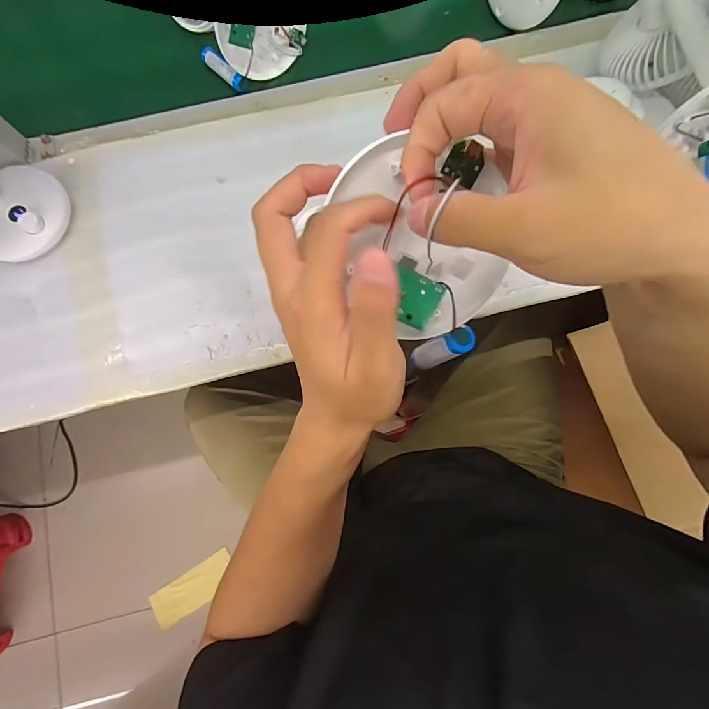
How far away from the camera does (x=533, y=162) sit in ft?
0.458

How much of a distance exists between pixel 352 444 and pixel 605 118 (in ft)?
0.606

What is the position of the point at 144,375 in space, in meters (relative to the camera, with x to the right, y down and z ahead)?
(-0.222, 0.023, 0.387)

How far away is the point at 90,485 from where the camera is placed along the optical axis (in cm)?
118.2

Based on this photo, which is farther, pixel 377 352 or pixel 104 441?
pixel 104 441

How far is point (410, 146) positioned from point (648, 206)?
0.306 ft

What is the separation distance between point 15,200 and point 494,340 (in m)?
0.661

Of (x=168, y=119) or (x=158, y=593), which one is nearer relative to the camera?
(x=168, y=119)

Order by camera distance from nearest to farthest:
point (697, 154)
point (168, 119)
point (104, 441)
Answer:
point (697, 154), point (168, 119), point (104, 441)

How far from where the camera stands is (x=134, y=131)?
1.504ft

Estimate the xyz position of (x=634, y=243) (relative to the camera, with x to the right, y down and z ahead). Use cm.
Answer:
(9.9, -3.9, 12.9)

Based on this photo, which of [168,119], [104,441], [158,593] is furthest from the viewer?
[104,441]

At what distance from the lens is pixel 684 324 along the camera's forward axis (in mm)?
173

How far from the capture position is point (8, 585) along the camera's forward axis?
1061 mm

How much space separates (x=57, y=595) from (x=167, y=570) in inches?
11.99

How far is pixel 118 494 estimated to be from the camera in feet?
4.005

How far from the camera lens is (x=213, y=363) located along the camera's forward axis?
0.387 metres

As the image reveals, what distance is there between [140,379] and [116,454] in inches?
40.89

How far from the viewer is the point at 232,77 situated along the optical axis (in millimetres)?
457

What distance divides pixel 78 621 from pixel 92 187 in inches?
54.64

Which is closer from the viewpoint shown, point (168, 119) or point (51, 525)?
point (168, 119)

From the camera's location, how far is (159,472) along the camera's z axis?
127.9 centimetres

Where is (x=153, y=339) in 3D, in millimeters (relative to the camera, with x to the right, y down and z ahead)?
(-214, -16, 389)
